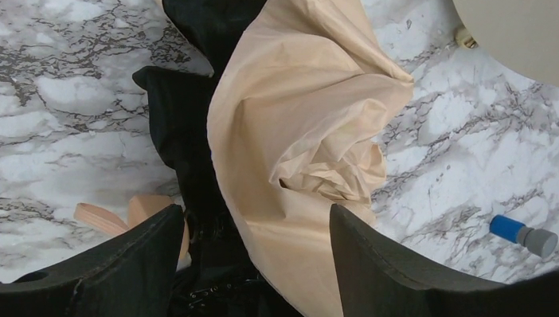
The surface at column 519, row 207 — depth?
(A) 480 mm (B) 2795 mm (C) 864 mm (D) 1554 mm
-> (A)
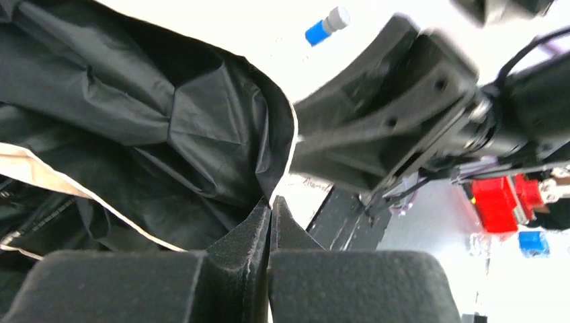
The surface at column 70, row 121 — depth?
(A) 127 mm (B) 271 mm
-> (A)
